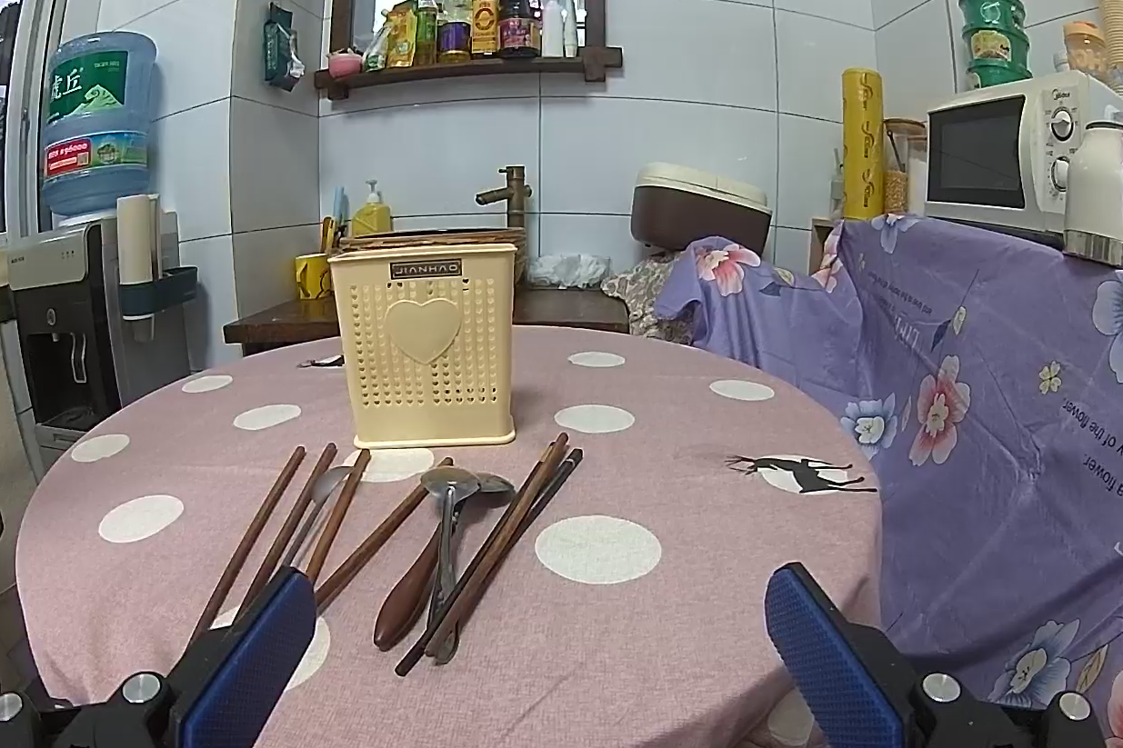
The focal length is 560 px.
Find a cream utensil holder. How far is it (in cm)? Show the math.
Location: (424, 314)
Edges: (343, 348), (511, 342)
Span in pixels = √((511 − 343)² + (348 − 342)²) = 168 px
True span ≈ 13.0 cm
Depth = focal length × true span ÷ span in pixels = 560 × 13.0 ÷ 168 = 43.3 cm
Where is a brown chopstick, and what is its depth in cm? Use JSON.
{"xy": [297, 457], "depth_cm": 41.2}
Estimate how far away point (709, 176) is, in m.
1.063
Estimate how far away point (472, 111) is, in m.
1.232
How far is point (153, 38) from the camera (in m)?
0.831
